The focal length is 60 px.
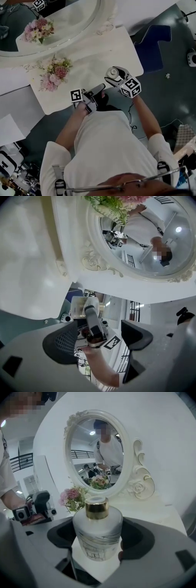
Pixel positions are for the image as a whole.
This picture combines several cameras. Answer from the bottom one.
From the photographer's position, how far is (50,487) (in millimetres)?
890

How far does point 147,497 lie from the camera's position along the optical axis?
0.25 m

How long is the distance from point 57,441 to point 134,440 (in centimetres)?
74.2

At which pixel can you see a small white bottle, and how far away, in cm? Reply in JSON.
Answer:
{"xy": [98, 534], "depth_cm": 5.5}

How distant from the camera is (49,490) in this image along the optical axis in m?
0.87

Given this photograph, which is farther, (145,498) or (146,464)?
(145,498)

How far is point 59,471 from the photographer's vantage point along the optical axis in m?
0.66

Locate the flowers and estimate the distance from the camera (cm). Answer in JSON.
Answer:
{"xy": [74, 499], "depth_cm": 29.5}

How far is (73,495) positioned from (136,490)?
1.078 feet

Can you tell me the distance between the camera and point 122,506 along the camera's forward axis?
0.32 metres

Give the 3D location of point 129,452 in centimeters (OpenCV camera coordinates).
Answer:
(14.0, -16.6, 21.0)

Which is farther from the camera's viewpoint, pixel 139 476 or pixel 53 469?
pixel 53 469

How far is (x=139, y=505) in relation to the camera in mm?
264

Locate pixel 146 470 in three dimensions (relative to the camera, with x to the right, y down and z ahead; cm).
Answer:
(22.0, -8.6, 20.9)

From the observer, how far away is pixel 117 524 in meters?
0.06

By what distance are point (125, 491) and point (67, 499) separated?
12.73 inches

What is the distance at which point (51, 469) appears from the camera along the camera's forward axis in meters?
0.81

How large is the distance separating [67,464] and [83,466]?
0.480 feet

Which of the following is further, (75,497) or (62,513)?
(62,513)
